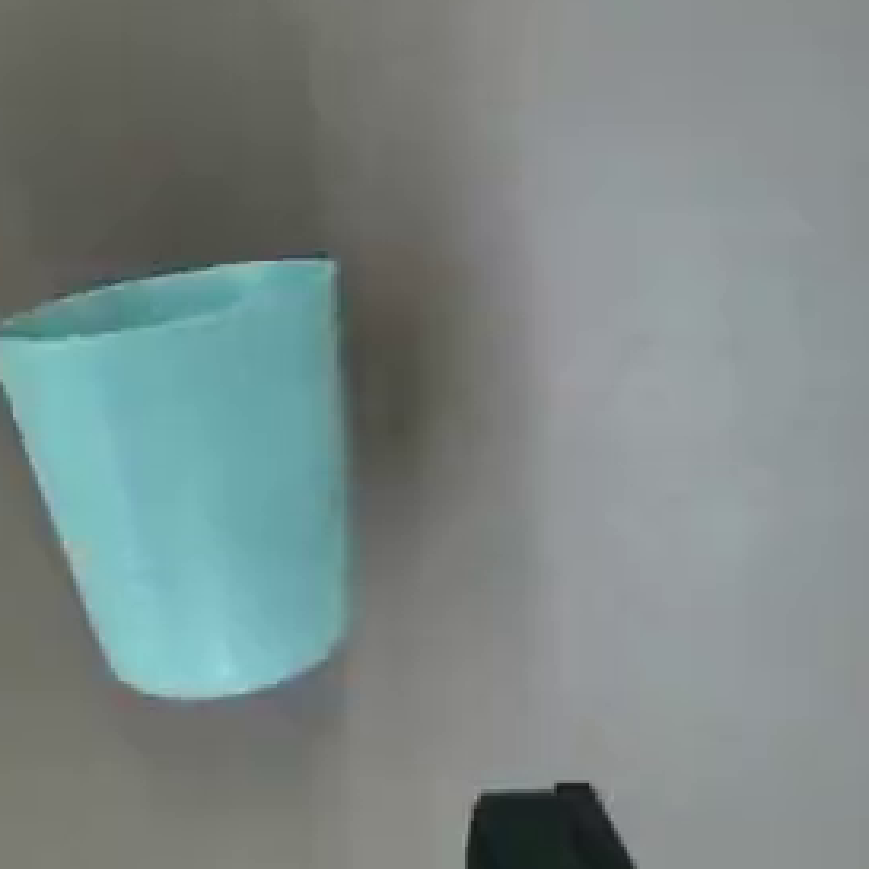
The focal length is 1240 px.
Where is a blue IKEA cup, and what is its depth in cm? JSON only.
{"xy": [173, 399], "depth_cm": 23.4}
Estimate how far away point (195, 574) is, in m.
0.250
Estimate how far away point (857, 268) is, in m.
0.276
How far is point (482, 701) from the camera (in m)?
0.302
